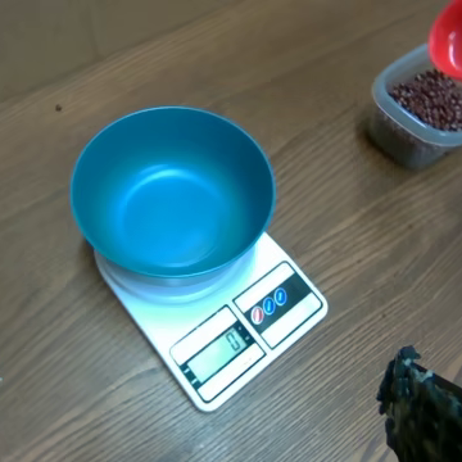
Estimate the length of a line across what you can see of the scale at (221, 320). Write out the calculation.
Physical size ≈ 14.9 cm
Edge pixels: (148, 337), (271, 239)
Size in the image = √((271 − 148)² + (337 − 239)²) = 157 px
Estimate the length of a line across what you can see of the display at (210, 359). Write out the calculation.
Physical size ≈ 5.1 cm
Edge pixels: (194, 373), (240, 335)
Size in the image = √((240 − 194)² + (373 − 335)²) = 60 px
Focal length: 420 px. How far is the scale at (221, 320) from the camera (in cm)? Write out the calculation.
Distance from the camera = focal length × physical size ÷ size in the image = 420 × 14.9 ÷ 157 = 39.9 cm
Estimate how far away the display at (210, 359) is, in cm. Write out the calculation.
Distance from the camera = focal length × physical size ÷ size in the image = 420 × 5.1 ÷ 60 = 35.7 cm
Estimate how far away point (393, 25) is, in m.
0.617
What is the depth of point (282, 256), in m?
0.400
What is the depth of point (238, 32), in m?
0.596
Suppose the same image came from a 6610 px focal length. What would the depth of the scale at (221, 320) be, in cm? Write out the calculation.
Distance from the camera = focal length × physical size ÷ size in the image = 6610 × 14.9 ÷ 157 = 627.3 cm
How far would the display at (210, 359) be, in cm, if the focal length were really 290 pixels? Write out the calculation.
Distance from the camera = focal length × physical size ÷ size in the image = 290 × 5.1 ÷ 60 = 24.6 cm
